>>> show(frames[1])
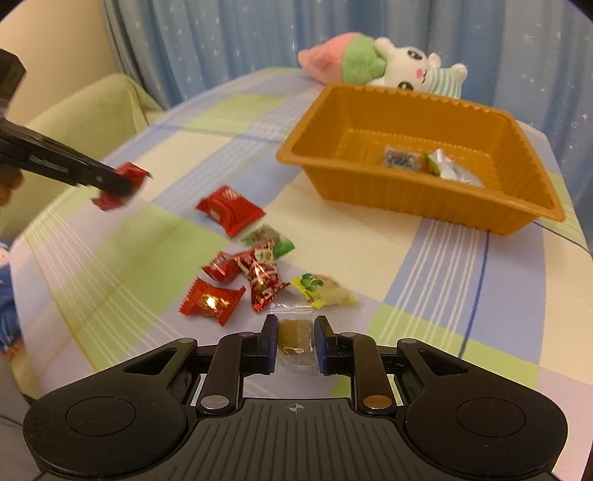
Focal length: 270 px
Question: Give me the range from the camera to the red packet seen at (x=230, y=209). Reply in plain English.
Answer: 10.2 in, roughly.

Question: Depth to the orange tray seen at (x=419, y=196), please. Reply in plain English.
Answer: 8.9 in from the camera.

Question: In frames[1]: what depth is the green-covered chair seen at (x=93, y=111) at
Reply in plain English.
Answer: Depth: 35.3 in.

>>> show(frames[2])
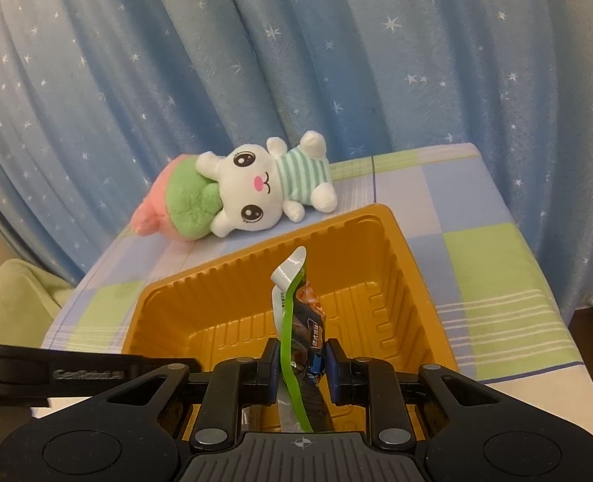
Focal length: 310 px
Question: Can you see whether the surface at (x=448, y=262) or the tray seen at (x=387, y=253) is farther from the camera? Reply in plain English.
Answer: It would be the surface at (x=448, y=262).

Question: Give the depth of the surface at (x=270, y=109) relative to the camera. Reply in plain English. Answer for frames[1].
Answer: It's 18.1 in away.

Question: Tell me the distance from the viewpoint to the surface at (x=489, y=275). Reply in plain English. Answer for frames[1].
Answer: 8.0 in from the camera.

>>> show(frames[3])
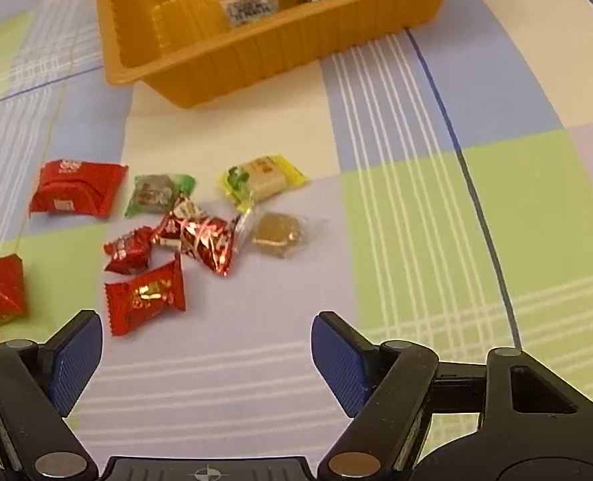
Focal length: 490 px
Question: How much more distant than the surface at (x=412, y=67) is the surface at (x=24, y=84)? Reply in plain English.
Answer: The surface at (x=24, y=84) is farther by 3.3 in.

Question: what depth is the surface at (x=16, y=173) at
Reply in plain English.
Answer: It's roughly 13.6 in from the lens.

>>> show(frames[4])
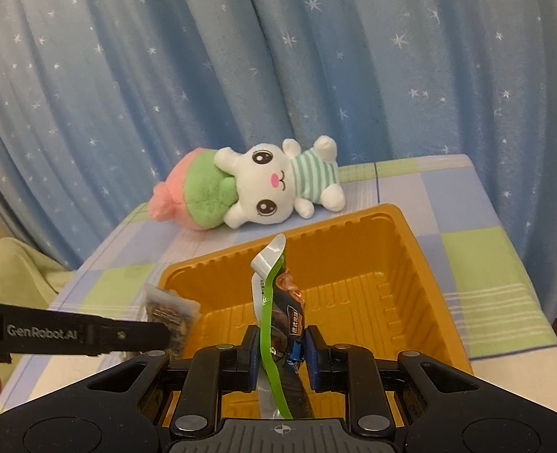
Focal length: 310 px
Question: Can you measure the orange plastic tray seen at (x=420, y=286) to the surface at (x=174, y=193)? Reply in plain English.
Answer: Roughly 15.5 in in a straight line.

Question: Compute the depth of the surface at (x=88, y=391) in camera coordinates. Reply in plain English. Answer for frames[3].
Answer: Roughly 9.5 in from the viewpoint.

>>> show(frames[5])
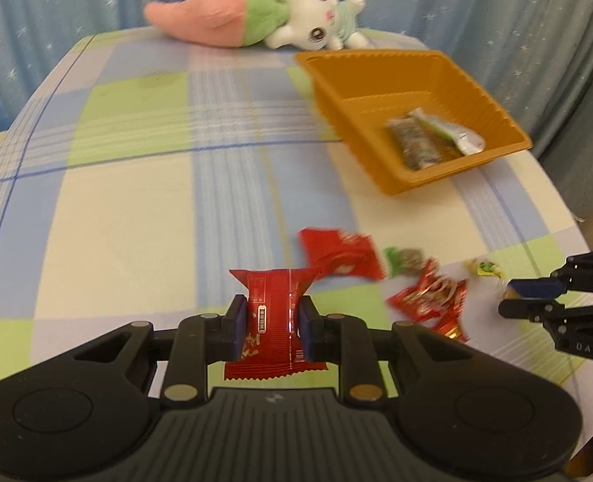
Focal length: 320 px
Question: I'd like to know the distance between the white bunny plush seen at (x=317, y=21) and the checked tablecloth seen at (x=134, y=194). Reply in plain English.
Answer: The distance is about 15.6 in.

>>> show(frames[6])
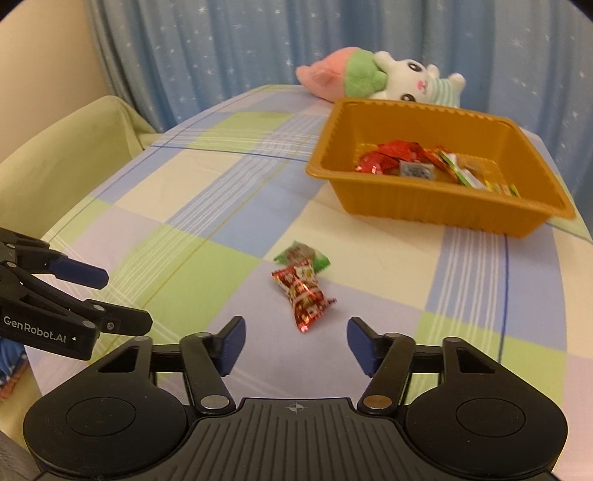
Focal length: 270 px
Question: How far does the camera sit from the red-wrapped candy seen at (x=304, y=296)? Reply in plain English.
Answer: Roughly 7.9 in.

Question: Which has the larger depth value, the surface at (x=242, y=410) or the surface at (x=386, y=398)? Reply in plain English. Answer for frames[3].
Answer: The surface at (x=242, y=410) is farther.

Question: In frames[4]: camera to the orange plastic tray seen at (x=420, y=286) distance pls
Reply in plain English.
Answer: The depth is 8.7 in.

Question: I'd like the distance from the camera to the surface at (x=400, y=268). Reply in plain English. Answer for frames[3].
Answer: The depth is 10.0 in.

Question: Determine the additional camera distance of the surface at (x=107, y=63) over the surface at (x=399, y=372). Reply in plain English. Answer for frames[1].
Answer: The surface at (x=107, y=63) is 36.3 in farther back.

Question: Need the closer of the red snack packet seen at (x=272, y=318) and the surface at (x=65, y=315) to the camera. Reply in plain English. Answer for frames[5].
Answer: The red snack packet seen at (x=272, y=318) is nearer.

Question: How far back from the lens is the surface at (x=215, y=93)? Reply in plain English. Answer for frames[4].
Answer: Roughly 27.3 in.

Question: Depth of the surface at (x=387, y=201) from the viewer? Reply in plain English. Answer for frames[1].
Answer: 9.9 in from the camera.

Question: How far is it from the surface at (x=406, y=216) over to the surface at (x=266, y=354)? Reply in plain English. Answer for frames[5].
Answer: My estimate is 8.8 in.

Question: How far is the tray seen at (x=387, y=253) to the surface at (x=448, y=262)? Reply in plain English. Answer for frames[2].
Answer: The distance is about 3.4 in.

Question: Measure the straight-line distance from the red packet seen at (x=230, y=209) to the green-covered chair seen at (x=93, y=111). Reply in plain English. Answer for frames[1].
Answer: The distance is about 48.9 in.

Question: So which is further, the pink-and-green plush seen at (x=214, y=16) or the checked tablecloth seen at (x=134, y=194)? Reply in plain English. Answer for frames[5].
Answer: The pink-and-green plush sits farther back.

